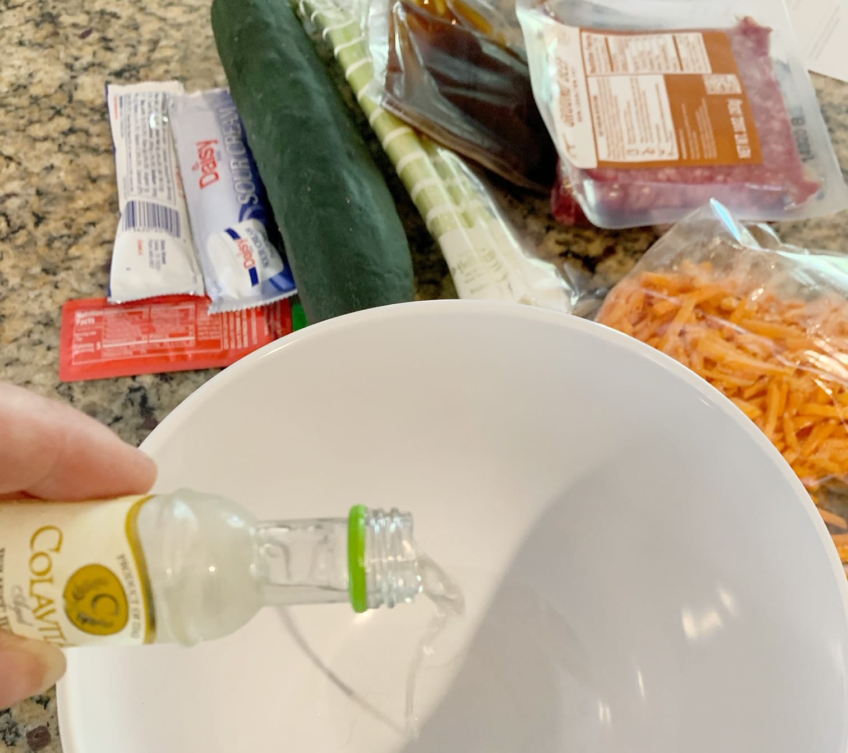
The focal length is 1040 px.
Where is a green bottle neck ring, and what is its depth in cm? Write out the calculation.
Pixel: (357, 558)
Opposite edges: (357, 504), (358, 613)
Size in the image = √((358 − 357)² + (613 − 504)²) = 109 px
Real size ≈ 2.2 cm
Distance = focal length × real size ÷ size in the image = 1040 × 2.2 ÷ 109 = 21.0 cm
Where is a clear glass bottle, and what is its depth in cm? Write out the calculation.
Pixel: (267, 564)
Opposite edges: (147, 566), (417, 559)
Size in the image = √((417 − 147)² + (566 − 559)²) = 270 px
Real size ≈ 5.6 cm
Distance = focal length × real size ÷ size in the image = 1040 × 5.6 ÷ 270 = 21.6 cm
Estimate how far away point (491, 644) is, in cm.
28.1
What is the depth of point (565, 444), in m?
0.271
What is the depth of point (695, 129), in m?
0.307
